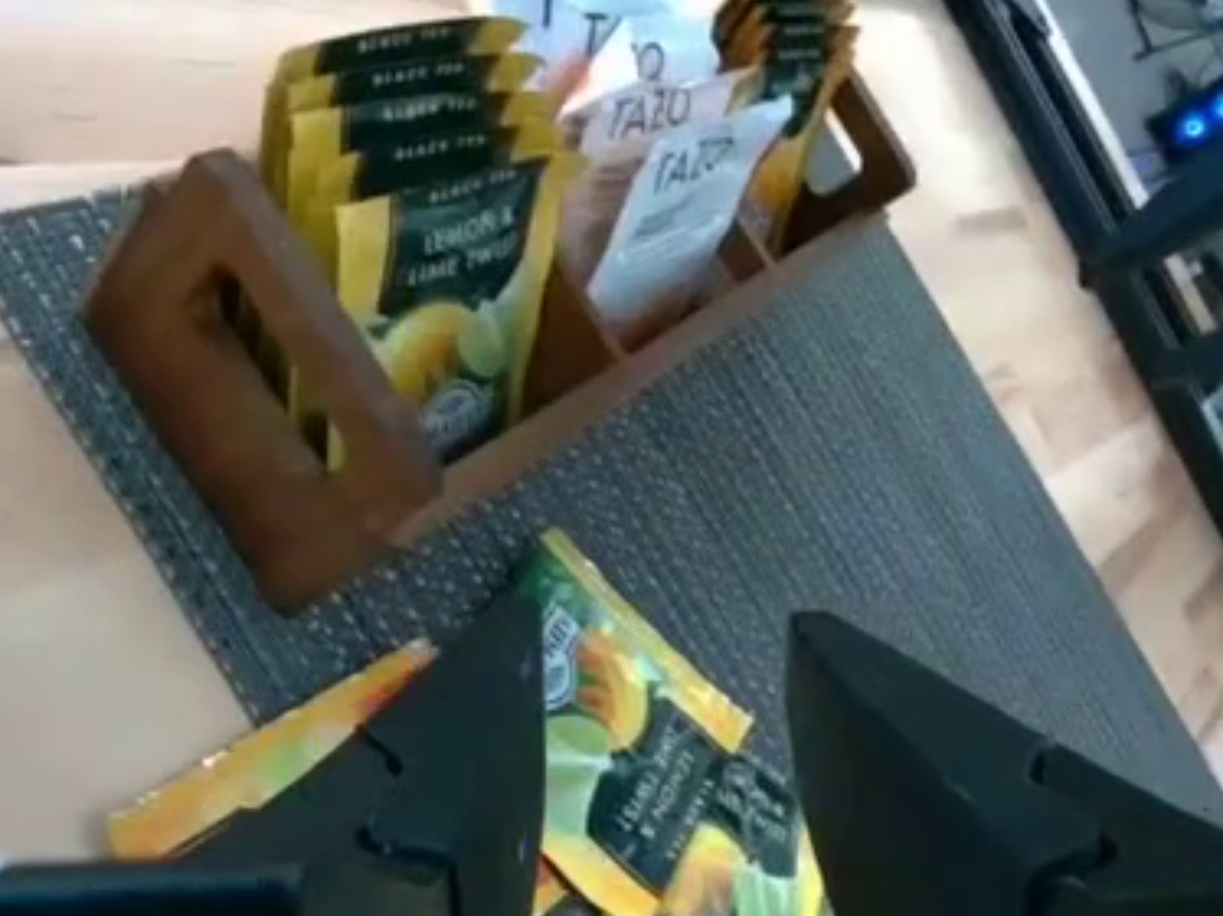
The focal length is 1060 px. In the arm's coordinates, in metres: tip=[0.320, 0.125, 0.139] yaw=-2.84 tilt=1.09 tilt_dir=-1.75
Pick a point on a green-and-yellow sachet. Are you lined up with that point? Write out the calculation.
Green-and-yellow sachet: pixel (655, 819)
Spot straight below the gripper: (177, 858)
Gap right in the image ≈ 0.110 m
Gap up in the image ≈ 0.022 m
Image right, in the arm's axes = (cos(yaw), sin(yaw)) = (cos(-2.84), sin(-2.84)) = (-0.955, -0.297)
Image up, in the arm's axes = (-sin(yaw), cos(yaw)) = (0.297, -0.955)
Move = gap right · image right + gap up · image up = 0.110 · (-0.955, -0.297) + 0.022 · (0.297, -0.955) = (-0.099, -0.054) m
Goal = tip + move = (0.320, 0.125) + (-0.099, -0.054) = (0.221, 0.071) m
Length of the move = √((-0.099)² + (-0.054)²) = 0.113 m
Lined up (within 0.02 m)? 0.113 ≥ 0.02, so no
